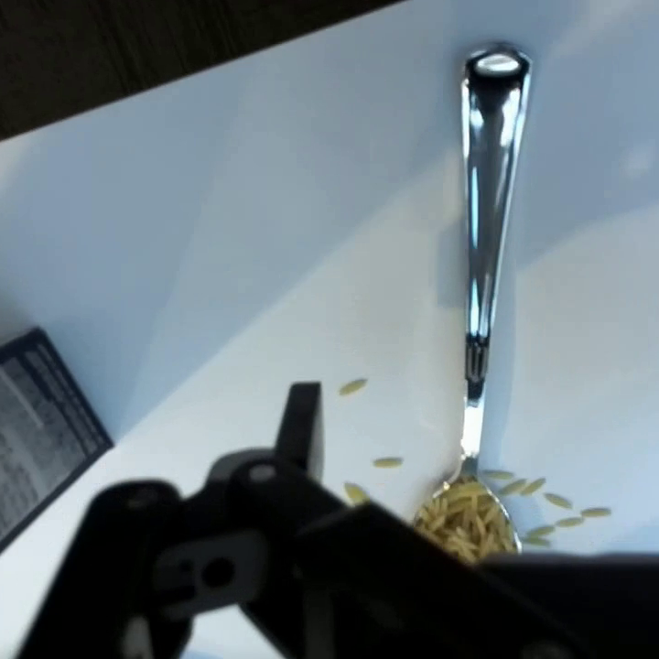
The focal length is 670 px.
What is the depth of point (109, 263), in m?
0.193
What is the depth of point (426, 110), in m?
0.174
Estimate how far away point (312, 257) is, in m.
0.188
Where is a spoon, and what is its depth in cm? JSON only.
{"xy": [498, 67], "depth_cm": 16.7}
